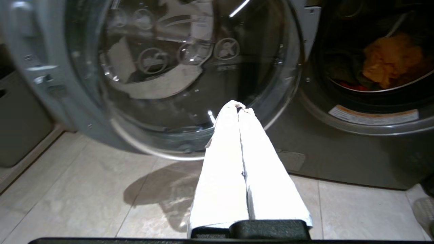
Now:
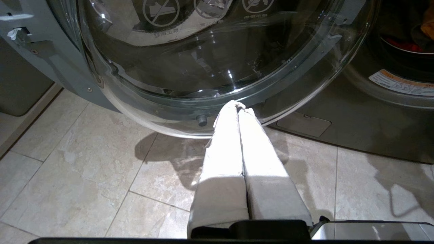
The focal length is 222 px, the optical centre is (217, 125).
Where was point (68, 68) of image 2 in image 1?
[75, 108]
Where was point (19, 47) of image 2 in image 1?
[40, 90]
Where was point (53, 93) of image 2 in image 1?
[46, 144]
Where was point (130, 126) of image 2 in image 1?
[119, 172]
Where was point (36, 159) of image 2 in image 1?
[19, 211]
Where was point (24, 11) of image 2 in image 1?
[50, 63]
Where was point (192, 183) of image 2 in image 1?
[180, 225]
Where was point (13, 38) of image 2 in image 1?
[38, 82]
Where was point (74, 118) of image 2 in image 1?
[64, 167]
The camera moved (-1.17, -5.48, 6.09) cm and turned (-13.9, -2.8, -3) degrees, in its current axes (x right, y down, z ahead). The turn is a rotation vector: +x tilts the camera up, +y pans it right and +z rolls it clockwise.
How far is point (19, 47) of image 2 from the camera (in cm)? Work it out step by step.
Same point in image 1: (40, 90)
Lens distortion: small
With the camera's turn undone = (40, 90) rotated by (13.9, 2.8, 3) degrees = (48, 24)
Shift in x = 48 - 19 = 29 px
Pixels from centre = 48 - 217 = -169 px
Depth = (focal length × move right - pixels from centre × move ahead) / shift = (222 × (-1.17) - (-169) × 6.09) / 29 = (-259.74 - (-1029.21)) / 29 = 769.47 / 29 = 26.5 cm
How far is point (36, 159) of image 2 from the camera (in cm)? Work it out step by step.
Same point in image 1: (19, 211)
Lens distortion: small
With the camera's turn undone = (19, 211) rotated by (13.9, 2.8, 3) degrees = (45, 142)
Shift in y = 142 - 159 = -17 px
Pixels from centre = 142 - 125 = 17 px
Depth = (focal length × move down - pixels from centre × move ahead) / shift = (222 × (-5.48) - 17 × 6.09) / (-17) = (-1216.56 - 103.53) / (-17) = -1320.09 / (-17) = 77.7 cm
